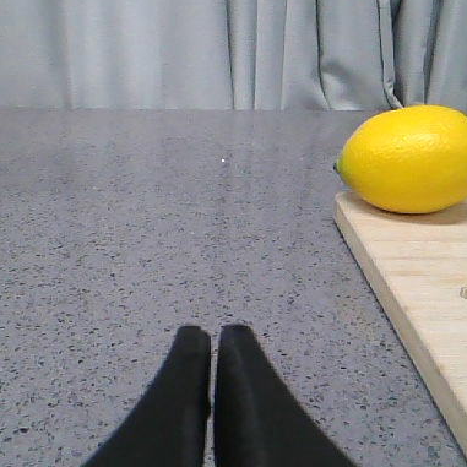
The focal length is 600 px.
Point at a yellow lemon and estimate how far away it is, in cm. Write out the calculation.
Location: (417, 158)
Edges: (371, 204), (462, 113)
Size in the image = √((462 - 371)² + (204 - 113)²) = 129 px
Real size ≈ 7.5 cm
Distance from the camera = focal length × real size / size in the image = 600 × 7.5 / 129 = 34.9 cm
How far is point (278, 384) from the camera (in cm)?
9.0
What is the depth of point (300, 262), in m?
0.358
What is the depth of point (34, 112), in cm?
69.9
